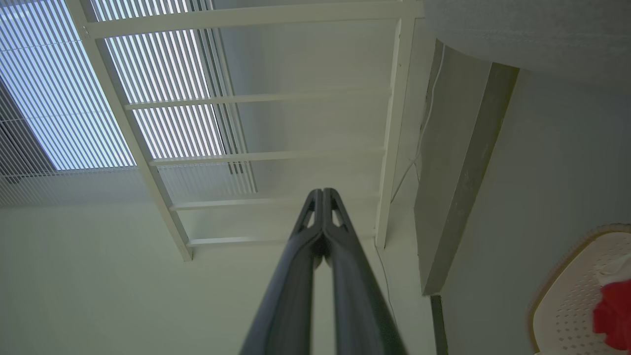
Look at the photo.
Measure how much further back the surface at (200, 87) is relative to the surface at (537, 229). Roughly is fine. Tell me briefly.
Looks like 22 cm.
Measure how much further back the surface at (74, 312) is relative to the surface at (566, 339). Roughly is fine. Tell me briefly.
Looks like 62 cm.
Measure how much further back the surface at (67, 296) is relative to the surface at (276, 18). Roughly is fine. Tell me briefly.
Looks like 40 cm.
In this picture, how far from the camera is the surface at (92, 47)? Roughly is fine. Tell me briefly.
Approximately 62 cm.
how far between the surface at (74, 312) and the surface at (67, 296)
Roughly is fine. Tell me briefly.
Looks like 8 cm.
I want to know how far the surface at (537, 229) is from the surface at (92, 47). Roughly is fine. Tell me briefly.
Approximately 119 cm.
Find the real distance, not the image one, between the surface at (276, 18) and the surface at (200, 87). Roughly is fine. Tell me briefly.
Estimated: 32 cm.
